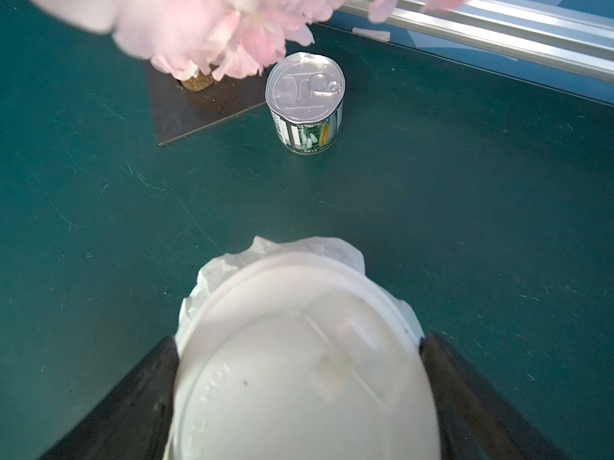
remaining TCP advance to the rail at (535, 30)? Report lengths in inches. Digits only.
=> 10.9
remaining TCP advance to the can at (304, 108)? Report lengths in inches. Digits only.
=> 8.8
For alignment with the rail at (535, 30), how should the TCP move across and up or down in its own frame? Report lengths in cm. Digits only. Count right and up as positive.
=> [+24.3, +9.2]
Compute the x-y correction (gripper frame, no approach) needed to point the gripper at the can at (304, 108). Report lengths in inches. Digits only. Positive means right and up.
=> [+0.4, +1.1]
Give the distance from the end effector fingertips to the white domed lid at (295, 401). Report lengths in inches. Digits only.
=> 0.6
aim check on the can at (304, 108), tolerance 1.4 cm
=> Nope
